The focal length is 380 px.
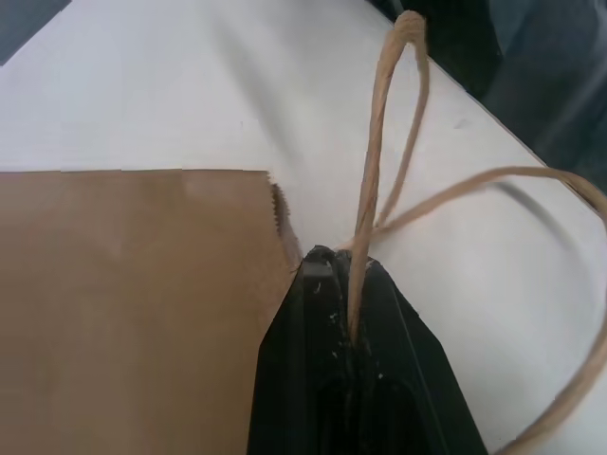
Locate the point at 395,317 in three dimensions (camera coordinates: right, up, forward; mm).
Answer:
(16, -15, 66)

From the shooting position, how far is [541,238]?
11.2 cm

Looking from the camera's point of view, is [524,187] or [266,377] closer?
[266,377]

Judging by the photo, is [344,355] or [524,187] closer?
[344,355]

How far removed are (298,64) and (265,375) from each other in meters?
0.19

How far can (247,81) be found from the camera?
0.23m

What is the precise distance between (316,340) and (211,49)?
25.1 centimetres

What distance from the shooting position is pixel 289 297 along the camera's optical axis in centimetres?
7.2

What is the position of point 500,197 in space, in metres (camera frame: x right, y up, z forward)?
(0.063, 0.010, 0.120)

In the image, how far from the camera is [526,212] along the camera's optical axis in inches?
4.56

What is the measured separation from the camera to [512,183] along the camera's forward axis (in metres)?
0.12

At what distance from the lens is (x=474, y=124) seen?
129 mm

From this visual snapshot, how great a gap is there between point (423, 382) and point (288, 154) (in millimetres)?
136

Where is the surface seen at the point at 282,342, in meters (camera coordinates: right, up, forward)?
(-0.004, -0.019, 0.064)

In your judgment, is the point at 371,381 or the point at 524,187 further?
the point at 524,187

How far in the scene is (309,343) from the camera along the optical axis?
0.06 metres

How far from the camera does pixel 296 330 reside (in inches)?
2.53

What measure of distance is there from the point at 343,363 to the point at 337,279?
1.9 cm

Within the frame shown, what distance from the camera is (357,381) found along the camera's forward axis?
0.199 feet

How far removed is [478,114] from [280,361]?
0.374 ft
